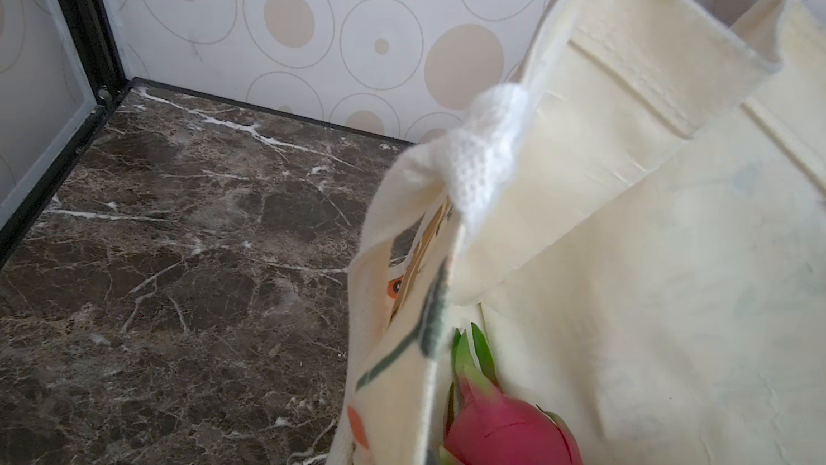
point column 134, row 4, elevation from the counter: 7 centimetres
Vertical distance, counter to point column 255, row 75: 2 centimetres
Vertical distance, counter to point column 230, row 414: 0 centimetres
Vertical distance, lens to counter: 31 centimetres
